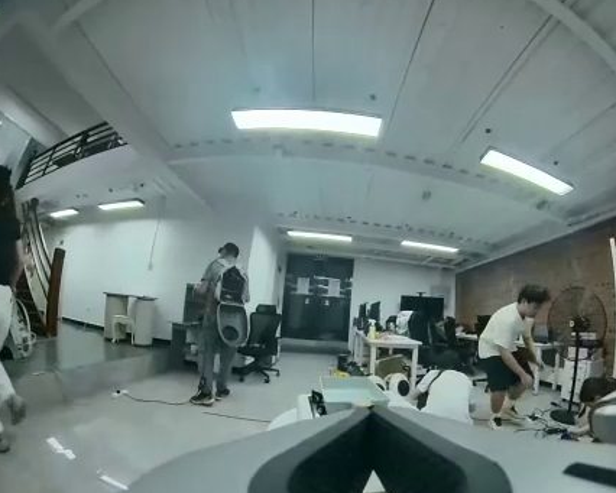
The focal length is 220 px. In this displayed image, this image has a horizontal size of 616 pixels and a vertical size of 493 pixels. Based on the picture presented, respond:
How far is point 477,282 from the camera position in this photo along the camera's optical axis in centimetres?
394.4

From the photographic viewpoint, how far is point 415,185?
9.040 feet

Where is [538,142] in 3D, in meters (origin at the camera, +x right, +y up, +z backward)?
(2.142, 1.218, -1.397)

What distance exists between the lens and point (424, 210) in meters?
3.283

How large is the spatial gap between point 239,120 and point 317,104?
2.271 feet

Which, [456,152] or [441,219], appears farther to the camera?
[441,219]

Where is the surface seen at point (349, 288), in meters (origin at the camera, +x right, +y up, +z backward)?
(0.889, -0.913, -4.702)

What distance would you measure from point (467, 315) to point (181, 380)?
5.575 metres

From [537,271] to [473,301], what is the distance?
177.2 centimetres

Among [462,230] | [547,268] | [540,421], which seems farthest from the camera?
[462,230]

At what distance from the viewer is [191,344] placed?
306.0cm

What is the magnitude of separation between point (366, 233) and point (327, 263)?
3.984ft

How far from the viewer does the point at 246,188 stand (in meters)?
3.548

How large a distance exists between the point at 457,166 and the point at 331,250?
3.195 m

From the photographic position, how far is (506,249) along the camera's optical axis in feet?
10.485

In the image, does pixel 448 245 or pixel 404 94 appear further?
pixel 448 245

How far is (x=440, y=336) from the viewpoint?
3428 millimetres

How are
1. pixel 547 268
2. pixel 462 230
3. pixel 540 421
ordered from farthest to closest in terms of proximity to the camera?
pixel 462 230 → pixel 547 268 → pixel 540 421

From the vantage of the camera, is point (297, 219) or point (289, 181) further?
point (297, 219)

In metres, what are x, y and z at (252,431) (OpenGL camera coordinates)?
(-0.540, -1.432, -1.402)

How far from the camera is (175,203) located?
152.97 inches

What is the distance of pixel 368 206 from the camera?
11.700ft

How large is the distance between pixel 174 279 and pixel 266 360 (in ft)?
6.443
